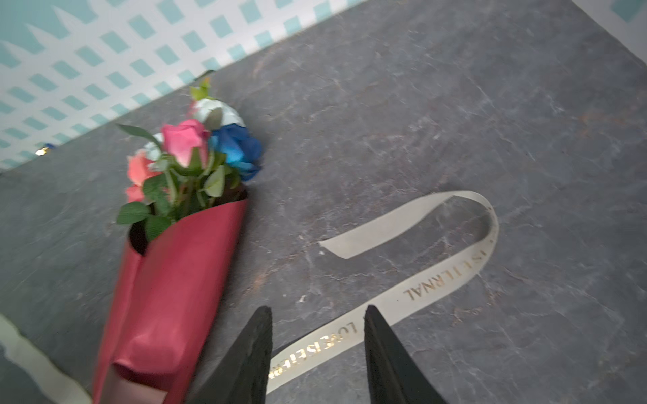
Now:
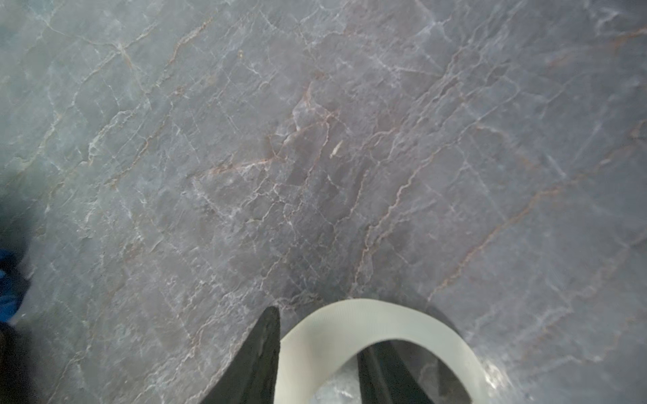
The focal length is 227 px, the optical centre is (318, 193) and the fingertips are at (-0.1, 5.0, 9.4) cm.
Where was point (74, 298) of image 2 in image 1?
[286, 177]
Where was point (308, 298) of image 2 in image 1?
[413, 190]
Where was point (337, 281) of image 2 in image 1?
[428, 185]
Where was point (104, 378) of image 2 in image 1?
[296, 212]
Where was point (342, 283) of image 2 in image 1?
[430, 186]
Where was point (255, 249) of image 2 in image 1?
[390, 168]
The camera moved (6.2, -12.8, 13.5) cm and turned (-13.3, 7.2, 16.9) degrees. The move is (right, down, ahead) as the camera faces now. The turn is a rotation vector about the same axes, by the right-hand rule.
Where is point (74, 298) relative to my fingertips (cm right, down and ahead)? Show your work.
In image 1: (286, 177)
Lens distortion: small
Without the rotation = (286, 177) rotated by (13.3, -7.2, -16.9) degrees = (243, 137)
Parallax in x = 243 - 74 = 169 px
Pixels from centre = 243 - 318 = -75 px
Depth = (focal length * move right - pixels from centre * move ahead) / parallax = (227 * 6.2 - (-75) * 13.5) / 169 = (1407.4 - (-1012.5)) / 169 = 2419.9 / 169 = 14.3 cm
Right of the camera: about -15.4 cm
Down from the camera: about 6.3 cm
From the fingertips = (right, down, depth) - fingertips = (-15.4, 6.3, 14.3) - (-0.1, 5.0, 9.4) = (-15.3, 1.3, 4.9) cm
Between the fingers? no
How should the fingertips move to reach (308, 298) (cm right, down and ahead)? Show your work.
In image 1: (413, 190)
Lens distortion: small
Without the rotation = (413, 190) rotated by (13.3, -7.2, -16.9) degrees = (372, 114)
Parallax in y = 114 - 298 = -184 px
Pixels from centre = 114 - 193 = -79 px
Depth = (focal length * move down - pixels from centre * move ahead) / parallax = (227 * (-12.8) - (-79) * 13.5) / (-184) = (-2905.6 - (-1066.5)) / (-184) = -1839.1 / (-184) = 10.0 cm
Right of the camera: about -0.4 cm
Down from the camera: about 4.4 cm
From the fingertips = (right, down, depth) - fingertips = (-0.4, 4.4, 10.0) - (-0.1, 5.0, 9.4) = (-0.3, -0.6, 0.6) cm
Between the fingers? maybe
